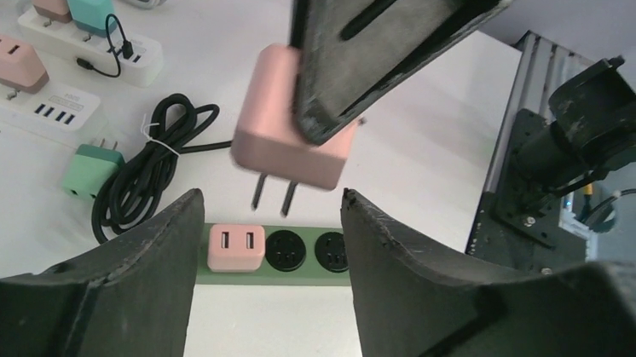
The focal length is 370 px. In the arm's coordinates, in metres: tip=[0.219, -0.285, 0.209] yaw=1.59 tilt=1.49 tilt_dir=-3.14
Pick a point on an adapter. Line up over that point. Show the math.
Adapter: at (273, 152)
Spot straight below the gripper: (272, 197)
Gap right in the image ≈ -0.004 m
Gap up in the image ≈ 0.004 m
Image right, in the arm's axes = (cos(yaw), sin(yaw)) = (cos(1.59), sin(1.59)) = (-0.019, 1.000)
Image up, in the arm's axes = (-sin(yaw), cos(yaw)) = (-1.000, -0.019)
Move = gap right · image right + gap up · image up = -0.004 · (-0.019, 1.000) + 0.004 · (-1.000, -0.019) = (-0.004, -0.004) m
Goal = tip + move = (0.219, -0.285) + (-0.004, -0.004) = (0.215, -0.289) m
Distance to move = √((-0.004)² + (-0.004)²) = 0.006 m
Already lined up (within 0.02 m)? 0.006 < 0.02, so yes
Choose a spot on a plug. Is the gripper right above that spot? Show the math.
Plug: at (235, 252)
Spot straight below the gripper: (272, 197)
Gap right in the image ≈ -0.007 m
Gap up in the image ≈ 0.021 m (as if seen from straight overhead; perspective puts the point's pixel below the landing spot)
Image right, in the arm's axes = (cos(yaw), sin(yaw)) = (cos(1.59), sin(1.59)) = (-0.019, 1.000)
Image up, in the arm's axes = (-sin(yaw), cos(yaw)) = (-1.000, -0.019)
Move = gap right · image right + gap up · image up = -0.007 · (-0.019, 1.000) + 0.021 · (-1.000, -0.019) = (-0.021, -0.007) m
Goal = tip + move = (0.219, -0.285) + (-0.021, -0.007) = (0.198, -0.292) m
Distance to move = √((-0.021)² + (-0.007)²) = 0.022 m
Lined up (within 0.02 m)? 0.022 ≥ 0.02, so no
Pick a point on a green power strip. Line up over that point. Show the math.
Green power strip: at (310, 275)
Spot straight below the gripper: (272, 197)
Gap right in the image ≈ 0.060 m
Gap up in the image ≈ 0.022 m (as if seen from straight overhead; perspective puts the point's pixel below the landing spot)
Image right, in the arm's axes = (cos(yaw), sin(yaw)) = (cos(1.59), sin(1.59)) = (-0.019, 1.000)
Image up, in the arm's axes = (-sin(yaw), cos(yaw)) = (-1.000, -0.019)
Move = gap right · image right + gap up · image up = 0.060 · (-0.019, 1.000) + 0.022 · (-1.000, -0.019) = (-0.023, 0.060) m
Goal = tip + move = (0.219, -0.285) + (-0.023, 0.060) = (0.196, -0.225) m
Distance to move = √((-0.023)² + 0.060²) = 0.064 m
Already lined up (within 0.02 m)? 0.064 ≥ 0.02, so no
